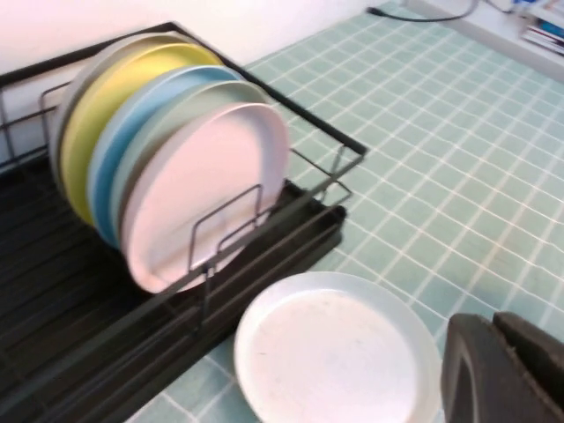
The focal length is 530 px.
Q: Between the point at (x=166, y=18) and the point at (x=69, y=60), which is further from where the shot was taken?
A: The point at (x=166, y=18)
Q: How far is the point at (x=114, y=115) from where the picture was taken, in metres?
A: 0.399 m
Q: Depth estimate for the point at (x=156, y=174), please. Give it in metres.
A: 0.380 m
Q: Estimate the distance between the camera and the point at (x=98, y=156). Give it in metres.
A: 0.399 m
Q: Estimate depth: the point at (x=275, y=298). Give it in metres.
A: 0.512 m
